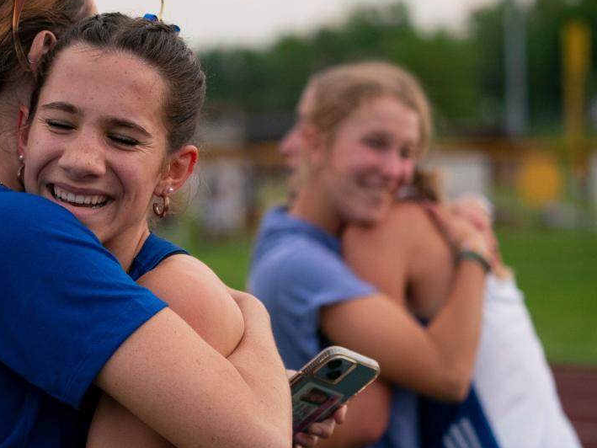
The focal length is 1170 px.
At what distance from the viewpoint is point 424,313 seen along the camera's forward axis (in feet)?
9.86

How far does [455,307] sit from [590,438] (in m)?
6.40

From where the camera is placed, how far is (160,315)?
1542mm

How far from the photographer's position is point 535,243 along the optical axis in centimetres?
2658

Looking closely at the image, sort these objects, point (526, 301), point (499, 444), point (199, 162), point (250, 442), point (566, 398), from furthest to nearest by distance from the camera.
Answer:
point (526, 301) → point (566, 398) → point (499, 444) → point (199, 162) → point (250, 442)

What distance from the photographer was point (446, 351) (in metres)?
2.77

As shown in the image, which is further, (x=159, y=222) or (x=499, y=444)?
(x=499, y=444)

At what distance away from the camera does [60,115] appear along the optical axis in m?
1.71

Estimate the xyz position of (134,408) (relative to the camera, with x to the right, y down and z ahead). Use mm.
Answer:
(-215, 243, 1515)

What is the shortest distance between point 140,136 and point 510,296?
1.59m

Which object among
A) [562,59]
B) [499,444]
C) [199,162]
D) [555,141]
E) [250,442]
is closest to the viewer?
[250,442]

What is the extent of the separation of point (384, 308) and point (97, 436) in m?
1.31

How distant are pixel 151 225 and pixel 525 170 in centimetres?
3069

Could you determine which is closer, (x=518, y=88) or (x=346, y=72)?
(x=346, y=72)

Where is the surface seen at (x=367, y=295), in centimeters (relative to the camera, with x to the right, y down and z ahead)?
(16, 17, 280)

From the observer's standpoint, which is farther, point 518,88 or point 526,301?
point 518,88

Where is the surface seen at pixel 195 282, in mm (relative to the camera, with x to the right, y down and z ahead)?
(-149, 85, 1690)

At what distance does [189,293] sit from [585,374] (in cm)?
1005

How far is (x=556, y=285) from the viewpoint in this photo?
59.6ft

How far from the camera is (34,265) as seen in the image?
1513mm

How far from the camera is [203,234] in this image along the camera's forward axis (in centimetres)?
2936

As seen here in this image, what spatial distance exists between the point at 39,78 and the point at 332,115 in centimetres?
145

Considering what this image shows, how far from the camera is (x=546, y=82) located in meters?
73.3
